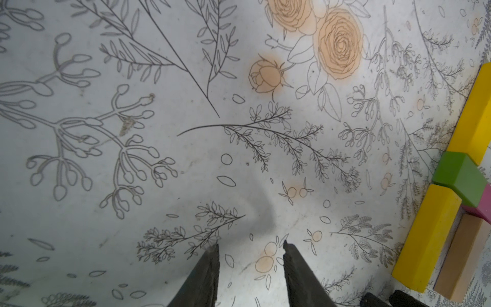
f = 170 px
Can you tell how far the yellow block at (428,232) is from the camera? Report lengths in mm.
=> 152 mm
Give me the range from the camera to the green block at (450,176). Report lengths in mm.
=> 155 mm
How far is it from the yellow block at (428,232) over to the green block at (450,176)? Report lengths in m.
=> 0.052 m
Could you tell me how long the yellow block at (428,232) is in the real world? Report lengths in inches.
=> 3.5 in
